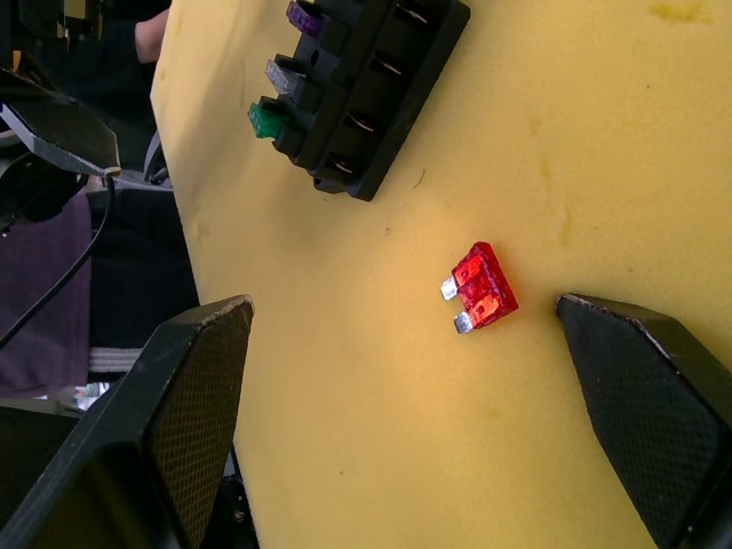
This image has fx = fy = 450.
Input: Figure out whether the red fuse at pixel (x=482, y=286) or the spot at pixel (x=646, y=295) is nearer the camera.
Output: spot at pixel (x=646, y=295)
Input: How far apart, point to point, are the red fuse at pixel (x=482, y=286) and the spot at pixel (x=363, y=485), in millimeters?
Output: 76
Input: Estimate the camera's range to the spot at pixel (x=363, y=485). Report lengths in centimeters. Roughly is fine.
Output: 14
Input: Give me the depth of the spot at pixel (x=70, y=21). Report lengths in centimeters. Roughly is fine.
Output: 17
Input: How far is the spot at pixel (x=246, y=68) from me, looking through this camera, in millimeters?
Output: 260
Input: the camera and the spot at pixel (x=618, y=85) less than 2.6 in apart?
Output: no
